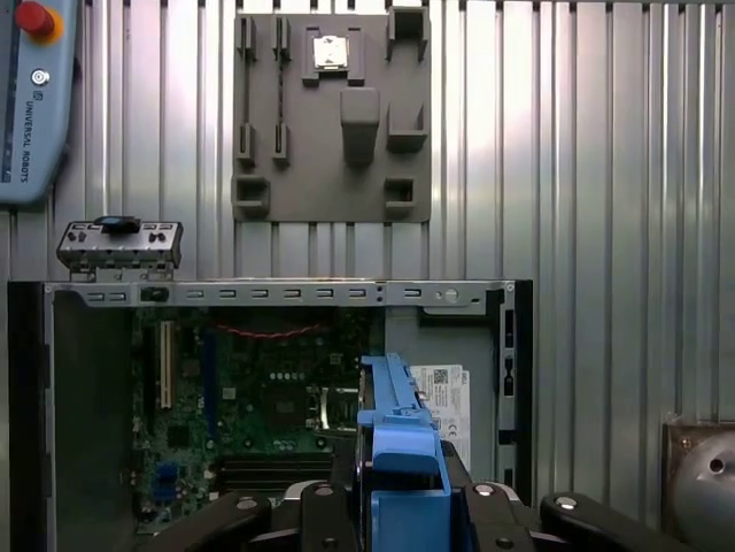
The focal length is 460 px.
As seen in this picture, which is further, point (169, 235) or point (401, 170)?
point (401, 170)

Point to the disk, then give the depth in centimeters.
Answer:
[400, 443], 12.0 centimeters

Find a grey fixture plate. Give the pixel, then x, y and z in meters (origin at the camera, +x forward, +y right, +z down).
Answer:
(330, 115), at (0.473, -0.039, -0.174)

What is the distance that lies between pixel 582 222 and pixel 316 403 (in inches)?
13.41

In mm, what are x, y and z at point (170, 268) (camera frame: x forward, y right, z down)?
(355, -155, -11)

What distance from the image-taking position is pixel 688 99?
489 millimetres

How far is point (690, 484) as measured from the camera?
0.46 metres

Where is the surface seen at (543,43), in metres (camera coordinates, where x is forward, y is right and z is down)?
(0.486, 0.190, -0.258)

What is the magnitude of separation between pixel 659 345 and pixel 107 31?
0.68 m

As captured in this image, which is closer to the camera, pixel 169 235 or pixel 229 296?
pixel 229 296

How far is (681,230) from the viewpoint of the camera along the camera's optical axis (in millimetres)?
489

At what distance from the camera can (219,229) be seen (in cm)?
48.2

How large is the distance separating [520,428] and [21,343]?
1.142 ft

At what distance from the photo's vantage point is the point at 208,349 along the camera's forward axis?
459 millimetres

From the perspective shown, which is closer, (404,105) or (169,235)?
(169,235)

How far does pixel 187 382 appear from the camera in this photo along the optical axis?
459mm

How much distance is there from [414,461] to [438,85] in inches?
17.78

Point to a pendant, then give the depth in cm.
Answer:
[35, 92], 44.1 cm

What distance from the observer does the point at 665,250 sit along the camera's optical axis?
0.49 meters

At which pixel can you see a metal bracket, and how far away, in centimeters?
[120,244], 34.6 centimeters

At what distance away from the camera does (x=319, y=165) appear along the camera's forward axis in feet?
1.56
